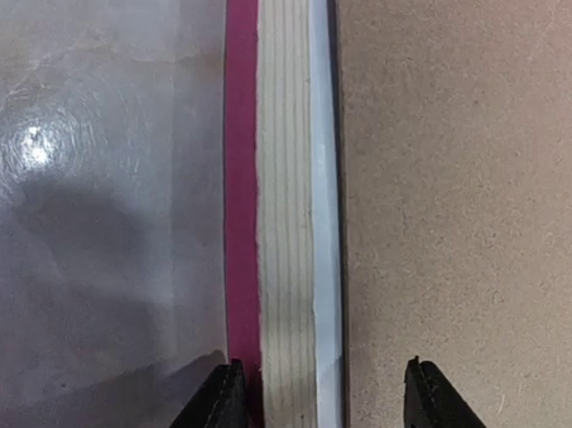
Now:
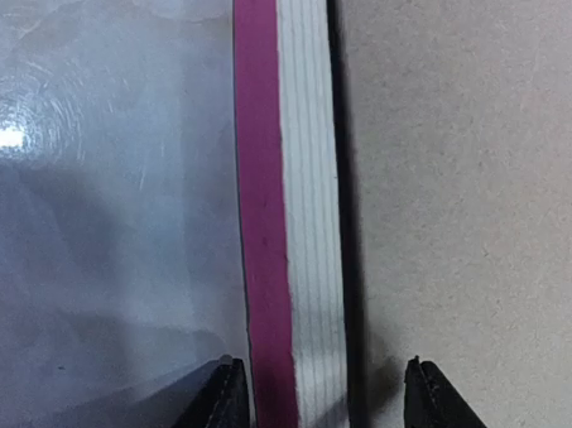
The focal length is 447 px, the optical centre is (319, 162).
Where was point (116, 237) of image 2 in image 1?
[107, 269]
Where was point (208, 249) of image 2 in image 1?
[194, 277]
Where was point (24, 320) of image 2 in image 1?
[27, 344]
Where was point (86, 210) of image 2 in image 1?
[78, 245]
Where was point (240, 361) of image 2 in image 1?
on the gripper
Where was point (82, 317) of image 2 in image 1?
[79, 341]
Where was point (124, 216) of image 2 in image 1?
[113, 250]
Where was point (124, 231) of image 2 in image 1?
[113, 263]
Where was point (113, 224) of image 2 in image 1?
[103, 257]
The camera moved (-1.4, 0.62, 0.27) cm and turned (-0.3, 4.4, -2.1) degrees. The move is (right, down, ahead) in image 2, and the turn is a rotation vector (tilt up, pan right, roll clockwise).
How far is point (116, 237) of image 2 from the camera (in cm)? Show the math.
In image 1: (107, 269)
Lens distortion: too large to triangulate
Depth by eye ≈ 8.4 cm
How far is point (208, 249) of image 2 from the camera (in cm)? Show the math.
In image 1: (194, 277)
Lens distortion: too large to triangulate
Depth by eye ≈ 9.7 cm
